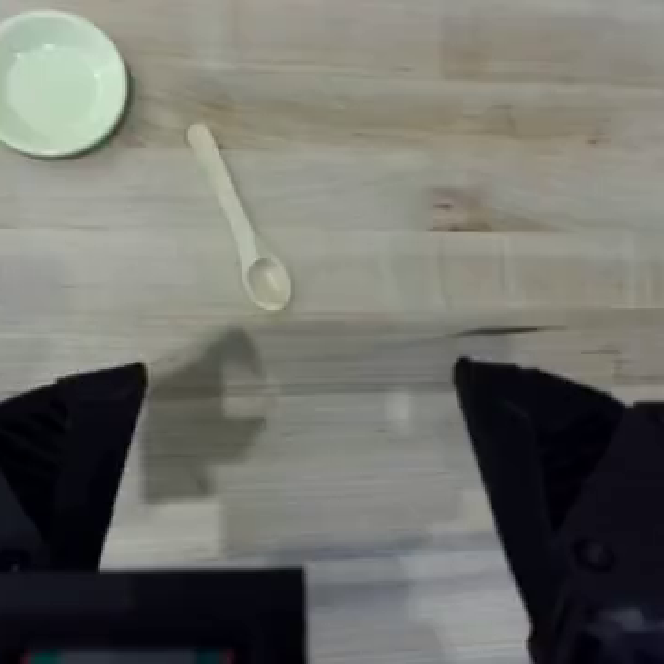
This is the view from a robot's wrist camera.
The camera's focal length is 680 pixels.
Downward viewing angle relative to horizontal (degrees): 77
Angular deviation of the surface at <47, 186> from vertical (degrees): 90
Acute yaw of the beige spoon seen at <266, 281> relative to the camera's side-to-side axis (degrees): 60
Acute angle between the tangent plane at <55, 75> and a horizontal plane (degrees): 1
